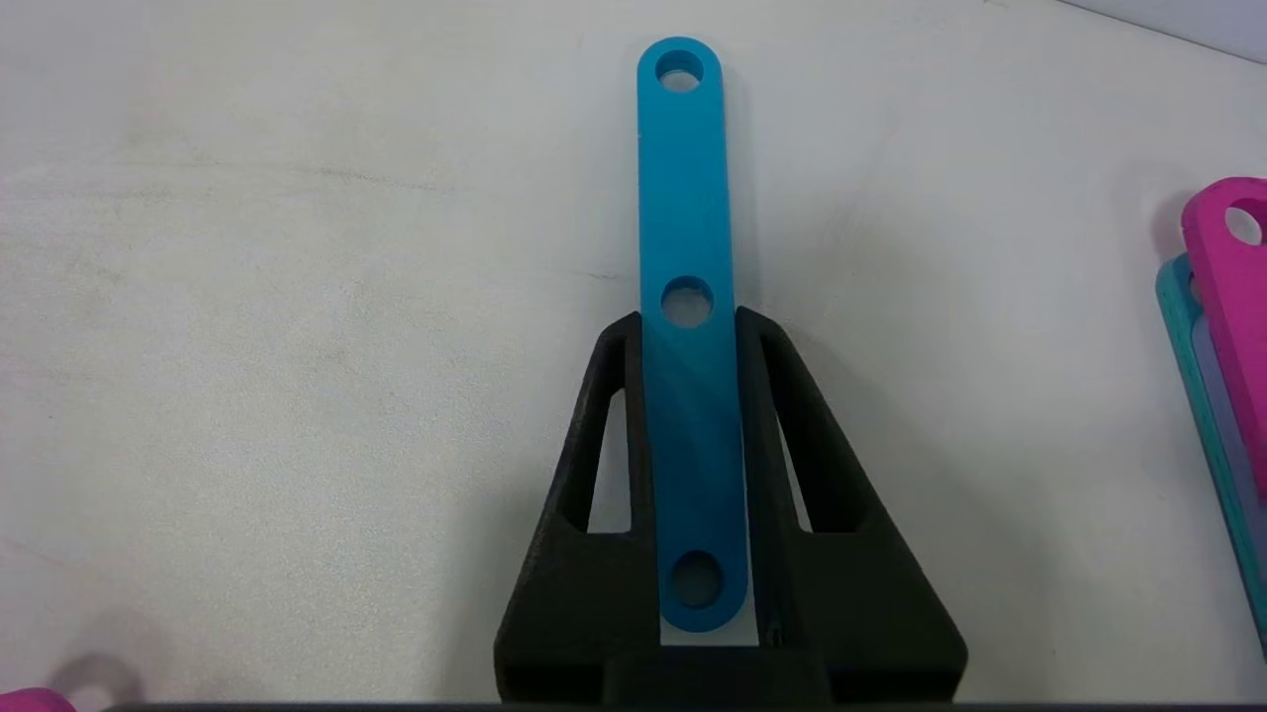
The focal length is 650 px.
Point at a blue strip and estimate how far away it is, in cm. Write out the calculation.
Position in the image: (684, 194)
Endpoints: (643, 336), (733, 331)
Size in pixels = sqrt((733 - 643)^2 + (336 - 331)^2) = 90 px
Physical size ≈ 1.7 cm
Depth = focal length * physical size / size in pixels = 650 * 1.7 / 90 = 12.3 cm
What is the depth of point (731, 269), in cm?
12.4
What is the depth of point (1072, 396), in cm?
12.4
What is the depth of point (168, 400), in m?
0.126
